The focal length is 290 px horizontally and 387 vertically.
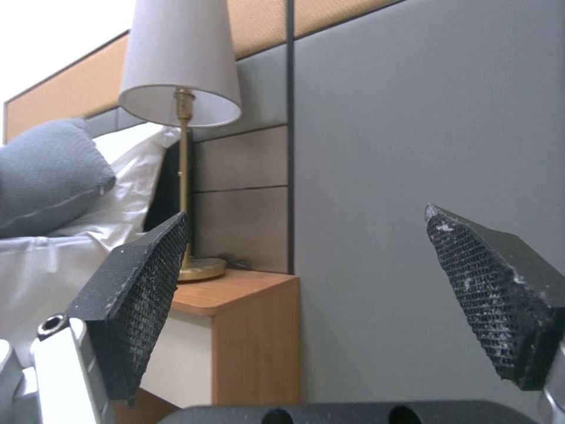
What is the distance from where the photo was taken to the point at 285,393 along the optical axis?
0.592 metres

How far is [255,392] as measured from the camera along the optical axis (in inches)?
20.39

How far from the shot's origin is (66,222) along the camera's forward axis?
0.607 m
